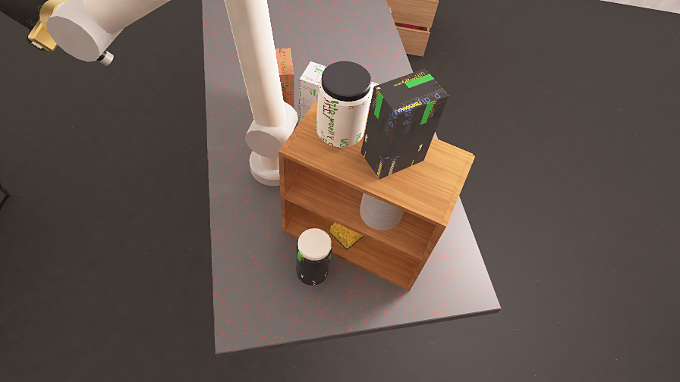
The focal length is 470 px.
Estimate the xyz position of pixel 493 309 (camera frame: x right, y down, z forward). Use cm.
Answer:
(33.0, 25.5, 100.8)

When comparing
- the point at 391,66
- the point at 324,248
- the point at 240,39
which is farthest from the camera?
the point at 391,66

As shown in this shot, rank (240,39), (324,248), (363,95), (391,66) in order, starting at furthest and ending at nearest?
(391,66) → (324,248) → (240,39) → (363,95)

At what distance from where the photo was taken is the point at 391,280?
101.4cm

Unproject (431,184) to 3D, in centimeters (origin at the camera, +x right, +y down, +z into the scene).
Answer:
(15.9, -1.1, 81.5)

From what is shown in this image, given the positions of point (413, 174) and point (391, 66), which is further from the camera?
point (391, 66)

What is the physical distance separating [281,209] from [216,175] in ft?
0.787

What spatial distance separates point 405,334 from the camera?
1.639 meters

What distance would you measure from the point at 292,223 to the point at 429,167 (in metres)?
0.374

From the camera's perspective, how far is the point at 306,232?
91.5cm

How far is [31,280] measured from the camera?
5.357 ft

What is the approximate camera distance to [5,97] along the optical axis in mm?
2065

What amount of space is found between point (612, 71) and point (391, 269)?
7.088 ft

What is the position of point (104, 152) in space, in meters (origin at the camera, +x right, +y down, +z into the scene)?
(-0.979, -0.159, 1.949)

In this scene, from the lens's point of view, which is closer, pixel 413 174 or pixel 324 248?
pixel 413 174

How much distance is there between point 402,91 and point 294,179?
337 millimetres

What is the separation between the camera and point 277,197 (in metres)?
1.116

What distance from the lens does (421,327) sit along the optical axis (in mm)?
1658

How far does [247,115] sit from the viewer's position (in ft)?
4.091

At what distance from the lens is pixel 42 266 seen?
1.663 meters

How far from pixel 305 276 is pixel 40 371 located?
3.563ft

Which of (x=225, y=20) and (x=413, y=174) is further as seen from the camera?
(x=225, y=20)

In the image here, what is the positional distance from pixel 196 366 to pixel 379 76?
3.564 ft
